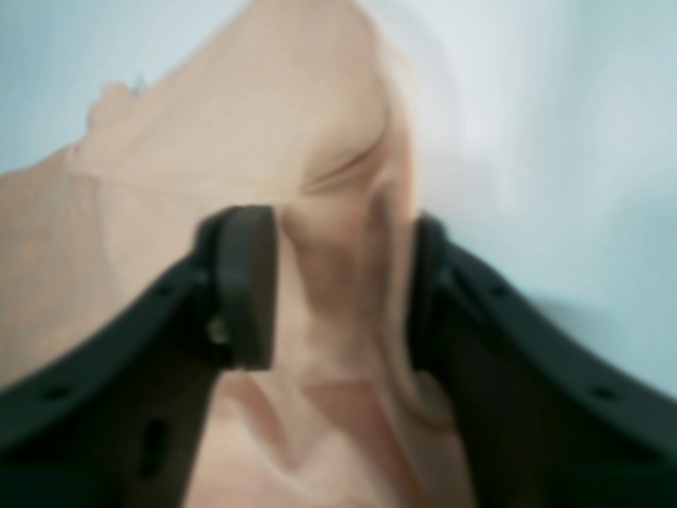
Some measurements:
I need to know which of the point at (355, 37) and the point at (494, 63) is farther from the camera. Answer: point at (355, 37)
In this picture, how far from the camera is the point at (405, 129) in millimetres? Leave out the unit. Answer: 132
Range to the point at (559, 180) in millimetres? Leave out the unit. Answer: 104
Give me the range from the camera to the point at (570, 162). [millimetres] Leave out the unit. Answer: 103
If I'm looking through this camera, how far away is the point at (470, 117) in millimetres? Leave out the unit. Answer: 121
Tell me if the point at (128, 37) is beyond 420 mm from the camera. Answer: no
